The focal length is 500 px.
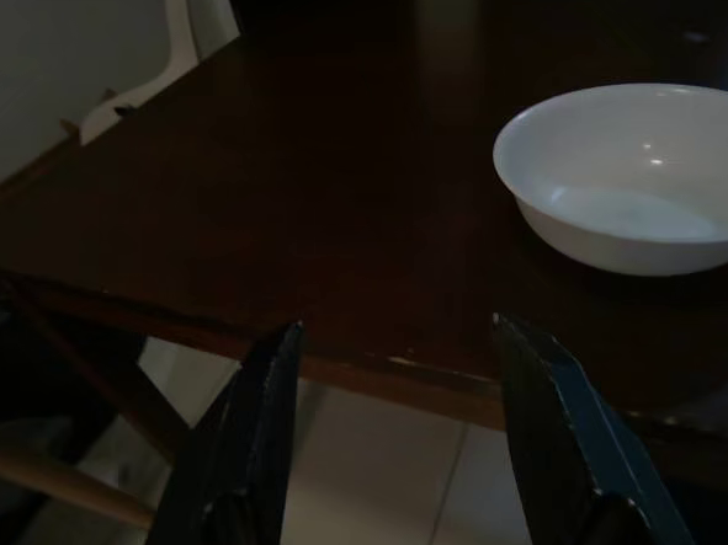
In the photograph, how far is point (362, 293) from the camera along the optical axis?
0.288 meters

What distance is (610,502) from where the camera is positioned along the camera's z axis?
64 mm

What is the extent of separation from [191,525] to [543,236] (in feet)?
0.773

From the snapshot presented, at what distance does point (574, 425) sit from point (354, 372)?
0.663ft

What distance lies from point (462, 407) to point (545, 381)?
17.5 cm

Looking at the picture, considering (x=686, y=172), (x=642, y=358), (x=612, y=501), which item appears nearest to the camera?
(x=612, y=501)

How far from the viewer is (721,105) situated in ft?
0.889

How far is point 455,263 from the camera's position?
0.287 meters

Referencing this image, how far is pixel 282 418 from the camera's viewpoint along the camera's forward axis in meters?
0.089

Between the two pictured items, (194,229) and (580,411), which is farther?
(194,229)

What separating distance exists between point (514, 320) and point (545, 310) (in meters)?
0.158

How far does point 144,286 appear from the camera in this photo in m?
0.332

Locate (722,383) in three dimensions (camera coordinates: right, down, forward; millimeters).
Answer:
(147, 46, 207)

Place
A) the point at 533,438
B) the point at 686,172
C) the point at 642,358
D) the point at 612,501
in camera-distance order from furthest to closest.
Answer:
the point at 686,172 → the point at 642,358 → the point at 533,438 → the point at 612,501

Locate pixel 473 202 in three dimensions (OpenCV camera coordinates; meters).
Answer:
(0.070, -0.045, 0.325)

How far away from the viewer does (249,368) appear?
8.7cm

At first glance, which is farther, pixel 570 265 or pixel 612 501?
pixel 570 265

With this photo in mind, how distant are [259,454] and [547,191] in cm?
27.3

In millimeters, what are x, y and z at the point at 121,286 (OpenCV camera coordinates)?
(-163, 9, 336)

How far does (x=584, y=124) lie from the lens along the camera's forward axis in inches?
12.02

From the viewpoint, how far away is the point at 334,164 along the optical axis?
0.404 m

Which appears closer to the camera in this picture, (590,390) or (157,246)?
(590,390)

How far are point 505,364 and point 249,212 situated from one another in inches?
12.04
